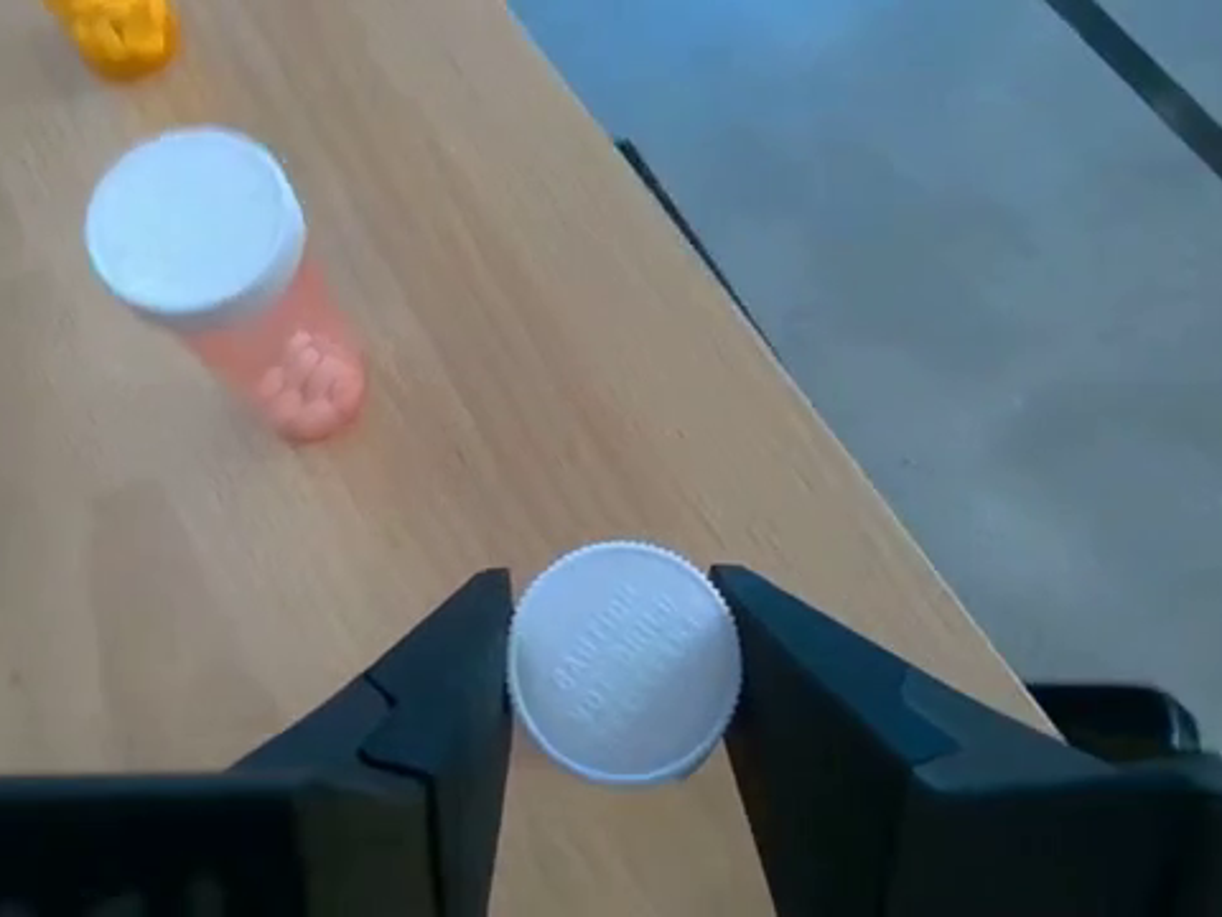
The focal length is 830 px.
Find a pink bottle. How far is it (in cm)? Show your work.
Location: (197, 225)
Edge pixels: (189, 343), (302, 209)
Apparent span = sqrt((302 - 189)**2 + (343 - 209)**2) = 175 px
Physical span ~ 2.3 cm
Distance from the camera = focal length * physical span / apparent span = 830 * 2.3 / 175 = 10.9 cm
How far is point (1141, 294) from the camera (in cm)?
125.1
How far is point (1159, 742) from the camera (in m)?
0.244
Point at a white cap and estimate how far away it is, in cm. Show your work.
Location: (625, 653)
Edge pixels: (623, 543), (623, 783)
Apparent span = 783 - 543 = 240 px
Physical span ~ 2.5 cm
Distance from the camera = focal length * physical span / apparent span = 830 * 2.5 / 240 = 8.6 cm
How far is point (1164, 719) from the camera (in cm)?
25.0
